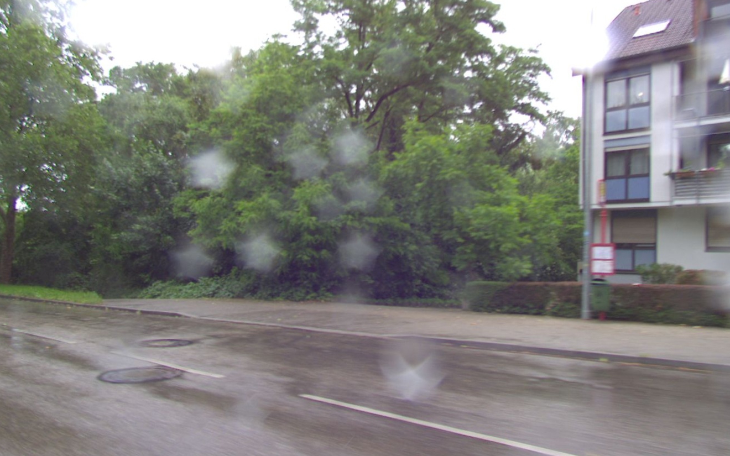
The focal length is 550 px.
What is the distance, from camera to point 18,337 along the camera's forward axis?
10.7 metres

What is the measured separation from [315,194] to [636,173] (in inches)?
500

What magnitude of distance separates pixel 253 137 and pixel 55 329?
9.56 m

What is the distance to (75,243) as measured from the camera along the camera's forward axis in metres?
45.9

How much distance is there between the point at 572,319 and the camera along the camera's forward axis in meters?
14.0

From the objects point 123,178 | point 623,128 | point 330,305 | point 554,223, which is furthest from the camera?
point 123,178

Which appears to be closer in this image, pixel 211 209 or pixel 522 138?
pixel 211 209

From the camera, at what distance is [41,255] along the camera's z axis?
4191cm

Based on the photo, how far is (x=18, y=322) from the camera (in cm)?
1378

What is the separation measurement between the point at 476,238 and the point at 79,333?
10.3 meters

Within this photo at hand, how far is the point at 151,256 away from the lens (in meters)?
26.0

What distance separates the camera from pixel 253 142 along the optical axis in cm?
1983

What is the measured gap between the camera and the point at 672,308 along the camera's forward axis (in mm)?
12780

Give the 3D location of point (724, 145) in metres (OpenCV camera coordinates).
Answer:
(13.11, -2.93, 20.44)

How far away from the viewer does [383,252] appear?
67.5 ft

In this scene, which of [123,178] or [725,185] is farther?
[123,178]

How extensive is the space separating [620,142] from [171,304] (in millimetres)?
17897

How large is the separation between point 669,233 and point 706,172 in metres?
2.98

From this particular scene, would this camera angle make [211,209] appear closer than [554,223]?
No

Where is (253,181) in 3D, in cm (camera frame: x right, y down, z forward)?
(-391, -159, 1928)

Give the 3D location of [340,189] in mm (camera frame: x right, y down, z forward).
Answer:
(-854, -1306, 19247)

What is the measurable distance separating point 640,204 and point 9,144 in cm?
3007

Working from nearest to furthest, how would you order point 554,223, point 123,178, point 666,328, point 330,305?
point 666,328
point 554,223
point 330,305
point 123,178
